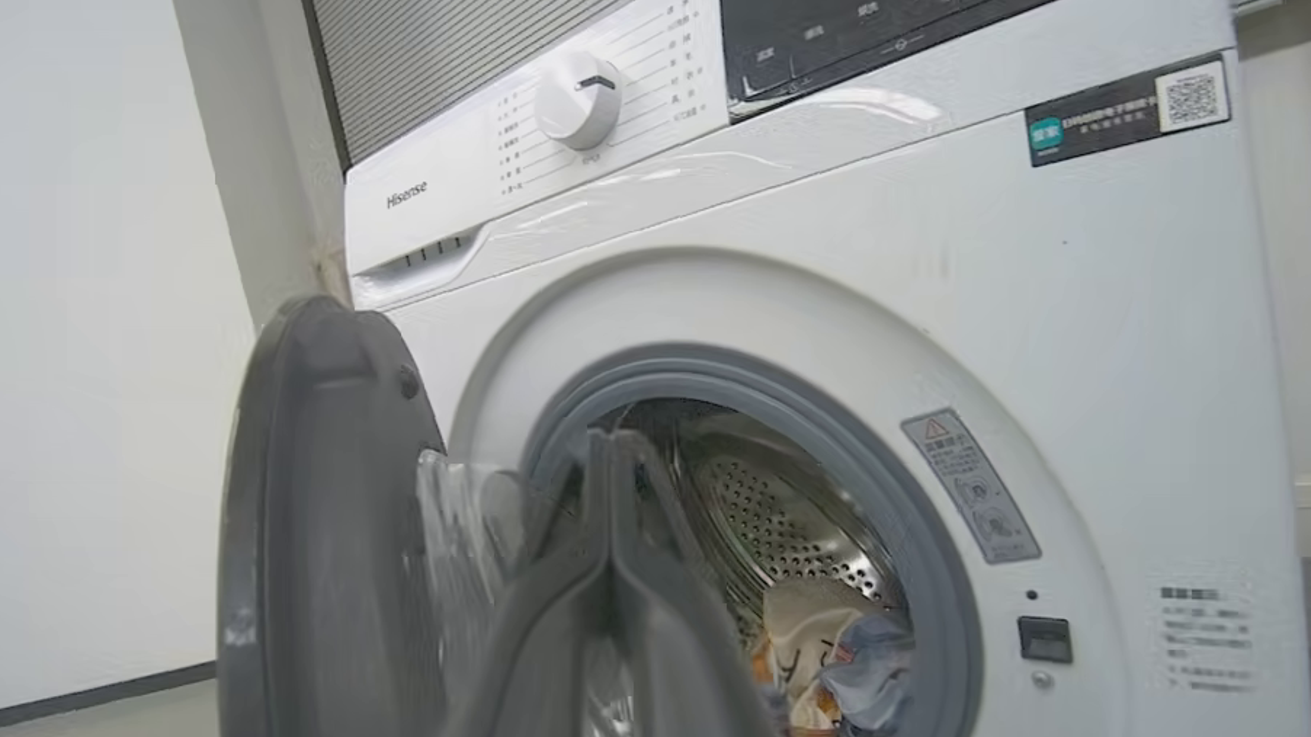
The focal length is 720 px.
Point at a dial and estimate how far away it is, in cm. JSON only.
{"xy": [577, 101], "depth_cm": 41.3}
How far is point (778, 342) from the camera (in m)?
0.382
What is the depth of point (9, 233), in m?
1.333
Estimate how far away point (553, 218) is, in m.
0.445
